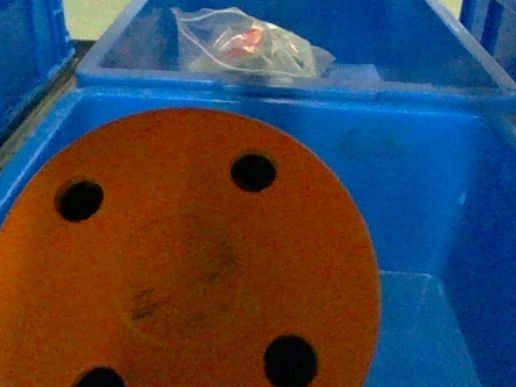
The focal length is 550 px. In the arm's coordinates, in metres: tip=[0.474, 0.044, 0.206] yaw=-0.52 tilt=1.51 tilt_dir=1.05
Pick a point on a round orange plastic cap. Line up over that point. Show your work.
Round orange plastic cap: at (181, 282)
Where the gripper would land: below the picture
Offset right in the picture: about -0.017 m
Offset up in the picture: about -0.026 m (measured parallel to the ground, though from here the point appears above the landing spot)
Picture right, in the arm's axes = (cos(yaw), sin(yaw)) = (cos(-0.52), sin(-0.52)) = (0.868, -0.497)
Picture up, in the arm's axes = (-sin(yaw), cos(yaw)) = (0.497, 0.868)
Move = offset right * picture right + offset up * picture up = -0.017 * (0.868, -0.497) + (-0.026) * (0.497, 0.868) = (-0.028, -0.014) m
Goal = tip + move = (0.474, 0.044) + (-0.028, -0.014) = (0.446, 0.030) m
Length of the move = sqrt((-0.028)^2 + (-0.014)^2) = 0.031 m
Lined up to begin with (within 0.02 m)? 0.031 >= 0.02, so no
